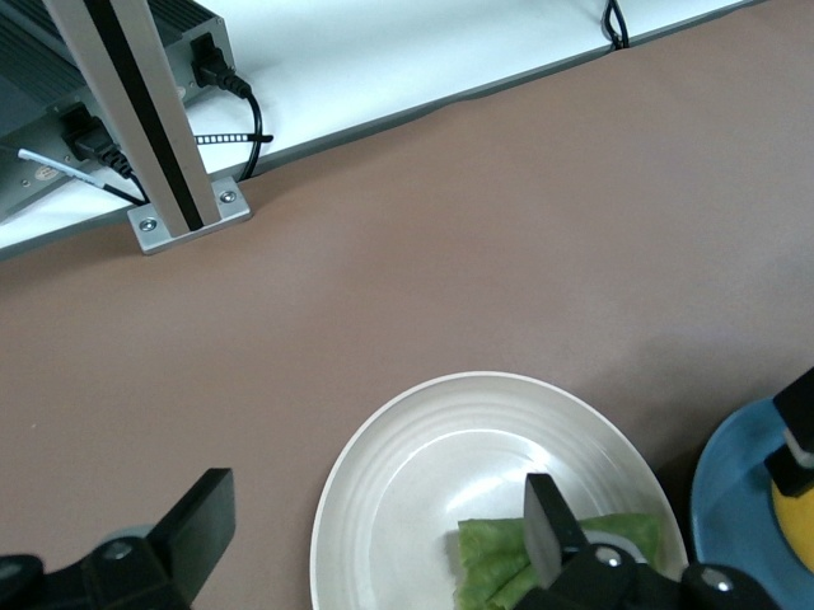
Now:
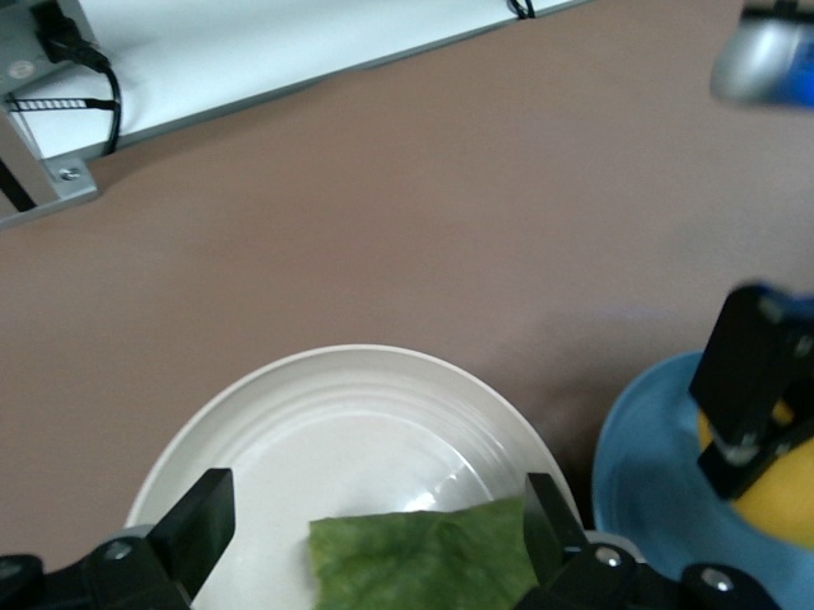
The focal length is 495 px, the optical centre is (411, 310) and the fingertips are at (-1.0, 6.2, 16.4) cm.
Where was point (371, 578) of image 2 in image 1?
[504, 570]
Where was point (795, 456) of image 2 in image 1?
out of view
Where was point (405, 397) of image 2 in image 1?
[524, 417]
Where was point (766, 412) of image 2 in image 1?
out of view
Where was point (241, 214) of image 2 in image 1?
[371, 239]
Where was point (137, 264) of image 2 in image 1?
[289, 284]
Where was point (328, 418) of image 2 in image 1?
[461, 433]
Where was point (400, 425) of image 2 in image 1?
[519, 442]
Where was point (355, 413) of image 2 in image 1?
[482, 429]
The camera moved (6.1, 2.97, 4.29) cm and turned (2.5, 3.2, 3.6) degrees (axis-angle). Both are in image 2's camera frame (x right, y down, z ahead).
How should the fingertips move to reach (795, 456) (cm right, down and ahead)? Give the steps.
Same point in image 1: out of view, so can't triangulate
Depth by eye ≈ 17.4 cm
Right of the camera ≈ 13.7 cm
Down from the camera ≈ 5.2 cm
Offset = (right, down, depth) − fingertips = (13.7, 5.2, 17.4) − (-1.0, 6.2, 16.4) = (14.7, -1.0, 1.0) cm
Between the fingers? no
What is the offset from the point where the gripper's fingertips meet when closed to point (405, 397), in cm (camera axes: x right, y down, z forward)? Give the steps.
Same point in image 1: (524, 417)
Lens distortion: small
With the camera's turn undone = (524, 417) rotated by (-2.5, -3.2, -3.6) degrees = (503, 432)
Shift in x = 503 − 405 = 98 px
Pixels from centre = 503 − 411 = 92 px
Depth = (focal length × move right − pixels from centre × move ahead) / shift = (495 × 6.1 − 92 × 4.29) / 98 = (3019.5 − 394.68) / 98 = 2624.82 / 98 = 26.8 cm
Right of the camera = (x − centre x) × depth / focal length = (405 − 411) × 26.8 / 495 = -0.3 cm
Down from the camera = (y − centre y) × depth / focal length = (397 − 310) × 26.8 / 495 = 4.7 cm
Offset = (right, down, depth) − fingertips = (-0.3, 4.7, 26.8) − (-1.0, 6.2, 16.4) = (0.7, -1.5, 10.4) cm
Between the fingers? no
